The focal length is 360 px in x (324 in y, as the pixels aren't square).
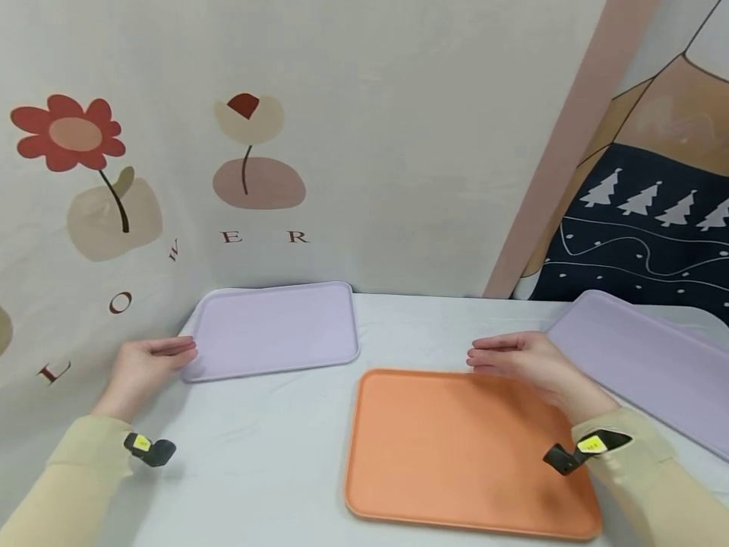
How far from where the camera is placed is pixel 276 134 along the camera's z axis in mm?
517

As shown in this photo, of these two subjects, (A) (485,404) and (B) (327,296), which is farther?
(B) (327,296)

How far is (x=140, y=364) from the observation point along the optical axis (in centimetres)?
48.5

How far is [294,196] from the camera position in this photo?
590 mm

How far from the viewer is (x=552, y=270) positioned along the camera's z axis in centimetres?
68.9

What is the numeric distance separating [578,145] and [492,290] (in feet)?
1.070

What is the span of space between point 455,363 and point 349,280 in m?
0.274

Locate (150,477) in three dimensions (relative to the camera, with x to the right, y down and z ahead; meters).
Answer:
(-0.284, 0.301, 0.482)

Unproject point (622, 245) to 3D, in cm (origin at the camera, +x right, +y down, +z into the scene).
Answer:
(45.1, -5.4, 61.7)

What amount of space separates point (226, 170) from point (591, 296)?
69.4 cm

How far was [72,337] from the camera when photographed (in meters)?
0.457

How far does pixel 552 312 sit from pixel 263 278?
1.888ft

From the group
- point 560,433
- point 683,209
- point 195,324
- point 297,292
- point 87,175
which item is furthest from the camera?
point 297,292

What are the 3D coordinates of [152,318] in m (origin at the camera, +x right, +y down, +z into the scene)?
(-0.340, 0.079, 0.579)

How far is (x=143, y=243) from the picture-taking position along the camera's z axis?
21.49 inches

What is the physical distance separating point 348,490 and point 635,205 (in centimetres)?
62.5

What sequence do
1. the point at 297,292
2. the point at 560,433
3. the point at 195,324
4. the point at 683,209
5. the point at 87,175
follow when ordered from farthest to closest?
the point at 297,292, the point at 195,324, the point at 683,209, the point at 560,433, the point at 87,175

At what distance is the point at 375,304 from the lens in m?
0.715

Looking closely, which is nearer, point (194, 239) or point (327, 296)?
point (194, 239)

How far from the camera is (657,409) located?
501mm

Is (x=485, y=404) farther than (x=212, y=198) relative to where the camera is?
No

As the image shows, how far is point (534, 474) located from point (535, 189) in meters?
0.431

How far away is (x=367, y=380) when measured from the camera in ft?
1.847
